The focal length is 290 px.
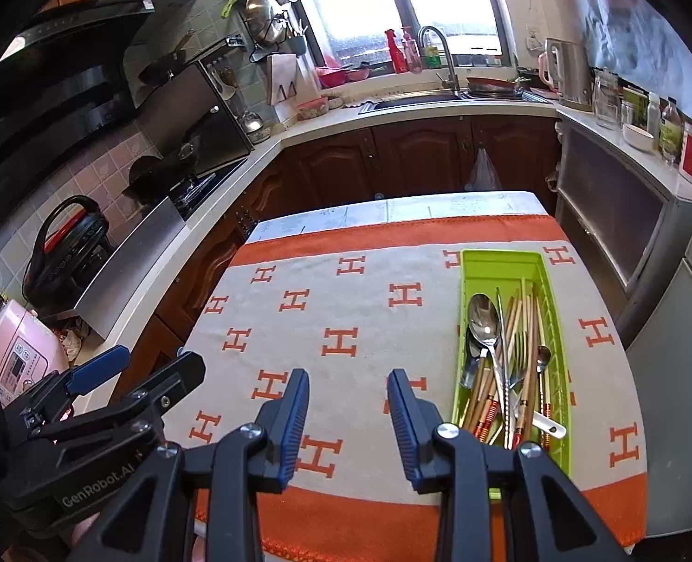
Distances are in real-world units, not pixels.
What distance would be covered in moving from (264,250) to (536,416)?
561 millimetres

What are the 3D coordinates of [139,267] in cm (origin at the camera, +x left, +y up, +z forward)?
(43.5, 3.9, 48.3)

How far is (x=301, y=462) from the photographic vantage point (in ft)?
0.85

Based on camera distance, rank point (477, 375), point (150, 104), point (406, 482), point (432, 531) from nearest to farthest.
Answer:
point (432, 531) → point (406, 482) → point (477, 375) → point (150, 104)

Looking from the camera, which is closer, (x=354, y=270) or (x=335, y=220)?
(x=354, y=270)

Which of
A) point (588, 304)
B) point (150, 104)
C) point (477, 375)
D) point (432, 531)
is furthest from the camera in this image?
point (150, 104)

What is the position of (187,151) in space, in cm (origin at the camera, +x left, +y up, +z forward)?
(47.4, 40.2, 69.8)

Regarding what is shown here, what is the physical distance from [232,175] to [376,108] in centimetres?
66.7

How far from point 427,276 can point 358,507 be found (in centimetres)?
32.0

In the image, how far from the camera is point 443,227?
48.1 cm

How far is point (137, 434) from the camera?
0.211 ft

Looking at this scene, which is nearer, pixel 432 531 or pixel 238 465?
pixel 238 465

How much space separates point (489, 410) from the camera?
0.754ft

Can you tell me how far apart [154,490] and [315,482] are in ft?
0.80

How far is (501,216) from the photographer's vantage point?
461 mm

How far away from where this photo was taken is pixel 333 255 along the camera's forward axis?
1.669 ft

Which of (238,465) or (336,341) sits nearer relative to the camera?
(238,465)

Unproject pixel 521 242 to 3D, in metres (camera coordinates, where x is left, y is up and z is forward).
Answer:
(-0.290, 0.070, 0.405)

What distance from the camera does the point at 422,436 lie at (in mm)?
75

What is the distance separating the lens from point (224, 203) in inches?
26.99

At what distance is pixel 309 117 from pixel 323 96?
0.661 feet

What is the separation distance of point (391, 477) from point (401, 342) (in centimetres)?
16.5

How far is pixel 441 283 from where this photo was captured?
392 mm
